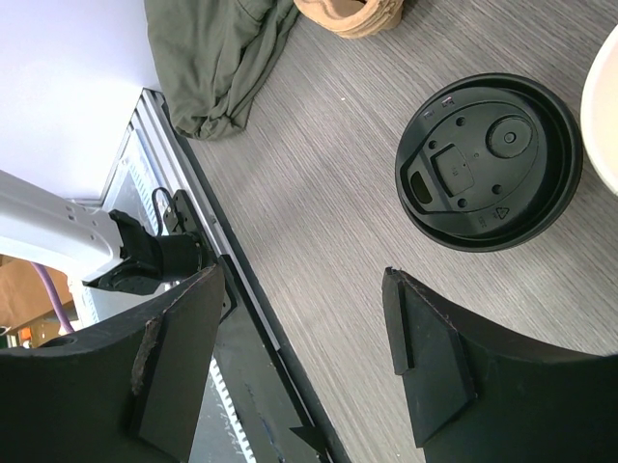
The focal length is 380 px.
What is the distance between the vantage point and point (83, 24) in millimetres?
509

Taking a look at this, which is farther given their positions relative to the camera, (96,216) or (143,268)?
(143,268)

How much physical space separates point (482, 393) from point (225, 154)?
45.5 centimetres

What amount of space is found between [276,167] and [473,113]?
26.9 cm

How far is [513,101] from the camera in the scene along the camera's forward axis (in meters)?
0.166

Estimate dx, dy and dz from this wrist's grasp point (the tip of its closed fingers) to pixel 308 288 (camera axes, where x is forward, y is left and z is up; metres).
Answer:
(0.245, -0.001, -0.042)

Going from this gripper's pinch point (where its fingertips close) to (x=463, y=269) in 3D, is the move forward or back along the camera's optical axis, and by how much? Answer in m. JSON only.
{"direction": "forward", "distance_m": 0.135}

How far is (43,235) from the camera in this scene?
32.2 cm

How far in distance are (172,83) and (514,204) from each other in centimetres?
45.1

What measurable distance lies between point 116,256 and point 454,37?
1.207ft

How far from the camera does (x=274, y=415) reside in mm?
435

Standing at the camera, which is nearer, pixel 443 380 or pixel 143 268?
pixel 443 380

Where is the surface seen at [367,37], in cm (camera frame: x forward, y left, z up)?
(33.4, -5.1, 17.2)

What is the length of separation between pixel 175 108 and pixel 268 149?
14.8 cm

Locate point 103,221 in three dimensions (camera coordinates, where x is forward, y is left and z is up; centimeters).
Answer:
(39.2, 21.6, 1.0)

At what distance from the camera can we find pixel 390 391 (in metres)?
0.332

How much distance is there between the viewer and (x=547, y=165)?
15.8cm

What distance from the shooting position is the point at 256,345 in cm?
45.2

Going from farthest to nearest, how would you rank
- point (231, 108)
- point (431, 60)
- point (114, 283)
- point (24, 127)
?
point (24, 127) > point (231, 108) > point (114, 283) > point (431, 60)

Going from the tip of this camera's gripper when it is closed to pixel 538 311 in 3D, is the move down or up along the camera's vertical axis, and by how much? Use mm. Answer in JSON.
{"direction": "down", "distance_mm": 36}

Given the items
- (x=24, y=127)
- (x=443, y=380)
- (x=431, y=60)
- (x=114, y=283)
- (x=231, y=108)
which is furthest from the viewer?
(x=24, y=127)

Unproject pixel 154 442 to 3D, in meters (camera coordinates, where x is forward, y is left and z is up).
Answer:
(0.087, 0.036, -0.049)

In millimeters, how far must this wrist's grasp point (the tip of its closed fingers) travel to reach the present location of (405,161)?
89

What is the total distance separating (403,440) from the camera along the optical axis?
12.80 inches

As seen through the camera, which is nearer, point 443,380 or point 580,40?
point 443,380

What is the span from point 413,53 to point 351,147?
93mm

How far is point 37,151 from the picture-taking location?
0.629 m
